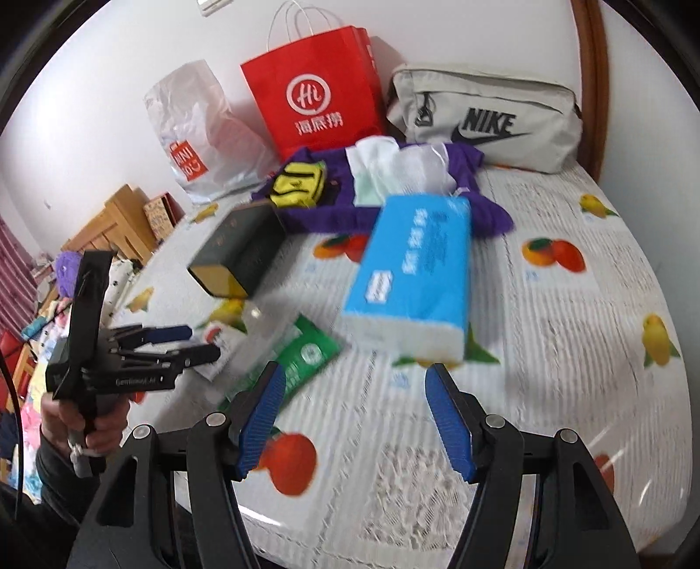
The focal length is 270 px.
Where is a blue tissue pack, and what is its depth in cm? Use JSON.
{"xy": [407, 305], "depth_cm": 18.0}
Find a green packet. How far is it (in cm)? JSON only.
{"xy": [305, 348], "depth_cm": 23.3}
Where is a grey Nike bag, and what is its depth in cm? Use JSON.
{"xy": [526, 123], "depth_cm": 30.3}
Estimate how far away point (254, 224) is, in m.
0.30
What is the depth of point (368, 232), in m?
0.33
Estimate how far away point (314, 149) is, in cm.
48.6
